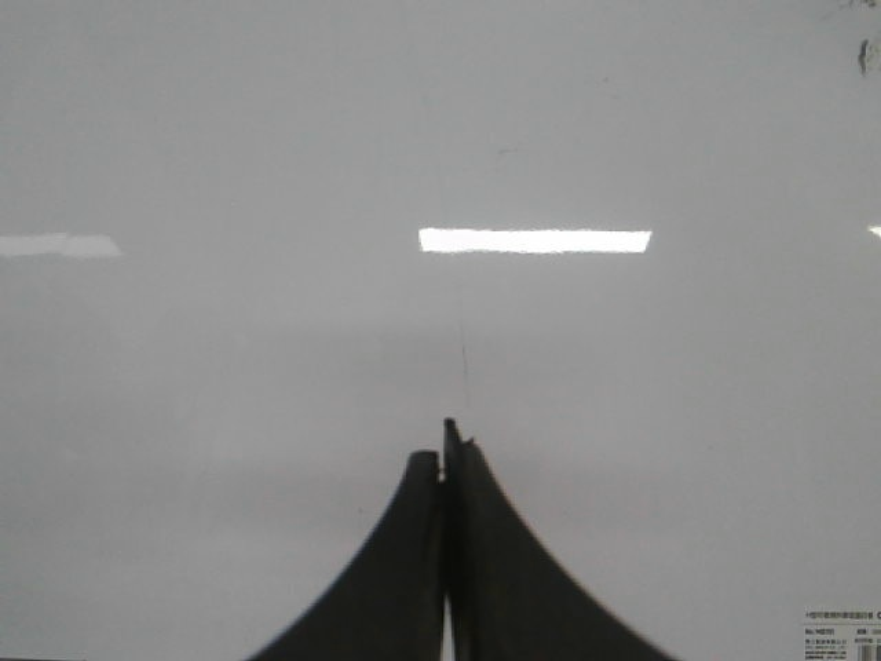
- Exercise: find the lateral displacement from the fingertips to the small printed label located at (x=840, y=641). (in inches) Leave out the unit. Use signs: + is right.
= 6.7
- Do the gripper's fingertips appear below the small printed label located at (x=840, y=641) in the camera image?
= No
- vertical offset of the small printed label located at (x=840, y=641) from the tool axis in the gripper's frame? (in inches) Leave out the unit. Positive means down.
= 6.4
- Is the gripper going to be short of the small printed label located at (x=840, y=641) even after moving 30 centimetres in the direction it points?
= No
